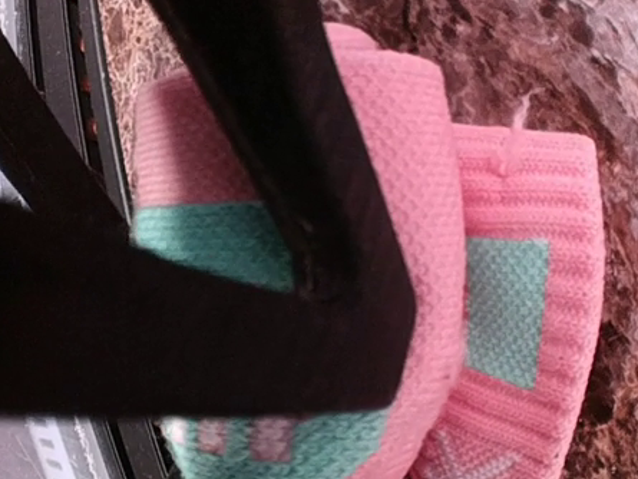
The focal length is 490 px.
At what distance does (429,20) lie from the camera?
8.4cm

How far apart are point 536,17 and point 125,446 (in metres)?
0.174

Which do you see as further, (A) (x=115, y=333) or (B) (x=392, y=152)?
(B) (x=392, y=152)

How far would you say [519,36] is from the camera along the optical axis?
76 mm

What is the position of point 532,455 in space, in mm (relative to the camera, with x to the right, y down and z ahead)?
(36, 35, 71)

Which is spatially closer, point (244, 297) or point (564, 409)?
point (244, 297)

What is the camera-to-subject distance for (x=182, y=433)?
0.058m

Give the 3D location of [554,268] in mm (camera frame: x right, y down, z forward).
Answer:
(36, 4, 69)

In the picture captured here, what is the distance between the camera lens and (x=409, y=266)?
0.060 m

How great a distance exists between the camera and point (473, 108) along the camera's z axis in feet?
0.269

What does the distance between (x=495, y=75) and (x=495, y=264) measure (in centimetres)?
3.3

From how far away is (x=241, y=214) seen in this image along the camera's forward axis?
59 millimetres

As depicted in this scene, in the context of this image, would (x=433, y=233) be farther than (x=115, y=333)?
Yes

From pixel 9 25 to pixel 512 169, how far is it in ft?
0.660

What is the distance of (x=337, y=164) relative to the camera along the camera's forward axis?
4.5 centimetres

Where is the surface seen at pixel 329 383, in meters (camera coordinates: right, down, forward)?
(0.001, 0.014, 0.045)

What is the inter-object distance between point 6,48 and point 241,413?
77mm

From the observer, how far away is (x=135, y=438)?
14.9 centimetres

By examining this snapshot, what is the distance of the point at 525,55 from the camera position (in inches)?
2.98

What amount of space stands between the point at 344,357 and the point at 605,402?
0.057 m

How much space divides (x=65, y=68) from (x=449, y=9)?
0.433ft
